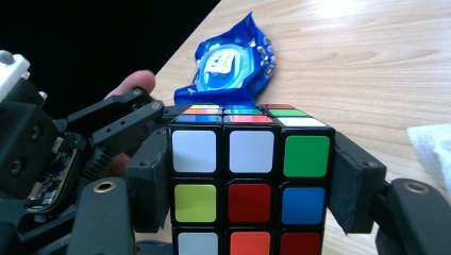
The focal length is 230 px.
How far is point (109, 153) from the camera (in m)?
0.15
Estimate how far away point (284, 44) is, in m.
0.35
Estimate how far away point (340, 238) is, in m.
0.17
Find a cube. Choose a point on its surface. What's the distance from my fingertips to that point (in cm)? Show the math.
Where the fingertips would meet: at (243, 140), depth ≈ 11.2 cm
Cube: at (250, 202), depth ≈ 8.2 cm
Forward = object depth - fingertip depth = 8.2 - 11.2 = -3.0 cm
Right of the fingertips ≈ 0.0 cm
Down from the fingertips ≈ 2.0 cm
Total distance = √(forward² + right² + down²) = √((-3.0)² + 0.0² + 2.0²) = 3.6 cm
